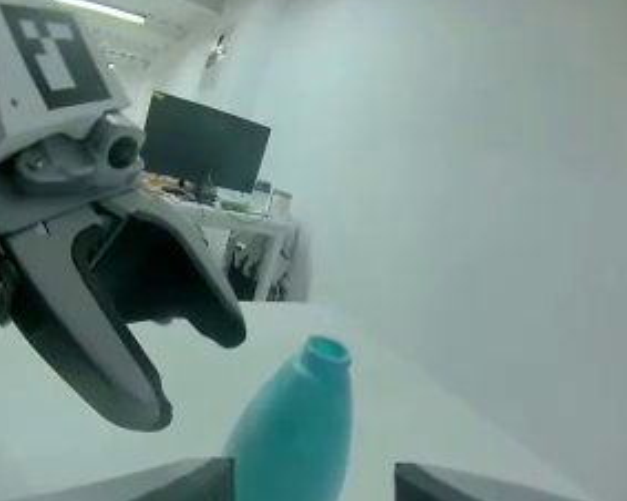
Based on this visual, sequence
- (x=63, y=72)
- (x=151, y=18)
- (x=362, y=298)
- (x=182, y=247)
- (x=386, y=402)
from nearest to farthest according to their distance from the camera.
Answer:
(x=63, y=72), (x=182, y=247), (x=386, y=402), (x=362, y=298), (x=151, y=18)

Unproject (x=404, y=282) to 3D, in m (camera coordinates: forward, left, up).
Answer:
(1.302, -0.362, -0.125)

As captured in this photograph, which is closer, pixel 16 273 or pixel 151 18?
pixel 16 273

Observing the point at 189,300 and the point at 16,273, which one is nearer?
the point at 16,273

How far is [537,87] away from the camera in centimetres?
97.1

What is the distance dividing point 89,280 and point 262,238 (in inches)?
67.99

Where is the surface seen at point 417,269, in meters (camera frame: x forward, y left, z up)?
(1.263, -0.403, -0.069)

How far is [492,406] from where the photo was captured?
95.3cm

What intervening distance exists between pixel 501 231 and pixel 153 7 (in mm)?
4962

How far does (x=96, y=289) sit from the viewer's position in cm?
11.6

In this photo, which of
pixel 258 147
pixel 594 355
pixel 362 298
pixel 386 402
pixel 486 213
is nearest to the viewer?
pixel 386 402

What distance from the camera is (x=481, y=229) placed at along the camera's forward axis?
1085 millimetres

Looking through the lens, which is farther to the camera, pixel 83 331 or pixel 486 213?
pixel 486 213

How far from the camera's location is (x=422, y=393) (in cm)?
43.6

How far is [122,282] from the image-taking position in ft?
0.62

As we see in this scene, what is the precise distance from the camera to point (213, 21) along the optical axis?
3283mm

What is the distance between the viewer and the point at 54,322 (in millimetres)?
95

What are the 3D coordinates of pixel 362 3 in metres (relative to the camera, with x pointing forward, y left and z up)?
(1.681, -0.270, 1.394)

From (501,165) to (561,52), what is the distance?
1.485 ft

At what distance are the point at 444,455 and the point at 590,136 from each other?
104.5 centimetres

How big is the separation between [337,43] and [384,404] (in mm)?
1979

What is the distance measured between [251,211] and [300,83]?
97.8 cm

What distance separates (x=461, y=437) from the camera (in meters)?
0.35
